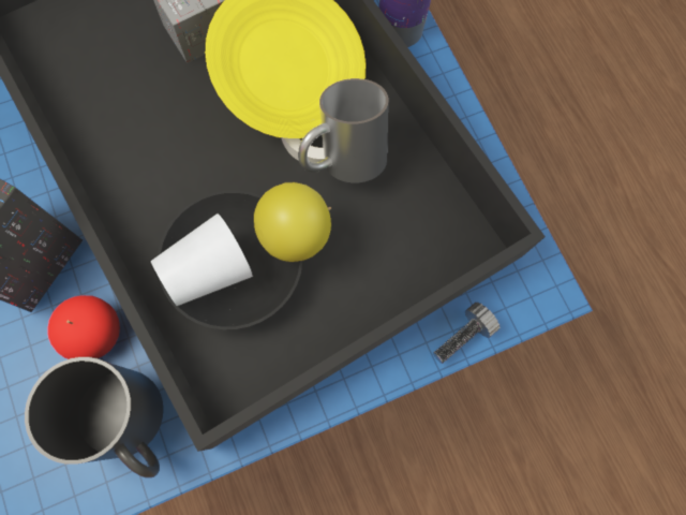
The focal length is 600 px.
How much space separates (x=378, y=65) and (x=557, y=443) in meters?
0.923

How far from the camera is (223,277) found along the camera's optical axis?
1.951 feet

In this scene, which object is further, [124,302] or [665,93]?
[665,93]

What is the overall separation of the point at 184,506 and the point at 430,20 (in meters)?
1.020

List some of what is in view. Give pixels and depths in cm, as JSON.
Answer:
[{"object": "plate", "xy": [281, 60], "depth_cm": 69.5}, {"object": "mug", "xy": [94, 414], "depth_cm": 62.6}, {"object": "bolt", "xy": [468, 330], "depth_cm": 64.1}]

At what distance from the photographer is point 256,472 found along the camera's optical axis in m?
1.246

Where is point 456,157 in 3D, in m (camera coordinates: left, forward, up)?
(-0.128, 0.686, 0.114)

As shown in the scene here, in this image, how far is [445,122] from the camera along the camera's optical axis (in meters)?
0.665

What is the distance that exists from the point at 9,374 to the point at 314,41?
1.637 feet

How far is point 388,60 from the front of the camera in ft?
2.341

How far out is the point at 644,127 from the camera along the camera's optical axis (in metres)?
1.493

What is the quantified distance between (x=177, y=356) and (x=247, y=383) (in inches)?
3.16

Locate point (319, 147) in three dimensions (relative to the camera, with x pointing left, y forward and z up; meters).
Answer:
(0.027, 0.718, 0.131)

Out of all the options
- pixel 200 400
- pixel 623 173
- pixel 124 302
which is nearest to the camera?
pixel 124 302

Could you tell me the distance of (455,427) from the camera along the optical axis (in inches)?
50.51

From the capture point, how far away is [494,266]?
609 mm

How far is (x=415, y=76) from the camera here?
672mm

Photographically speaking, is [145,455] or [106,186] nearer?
[145,455]
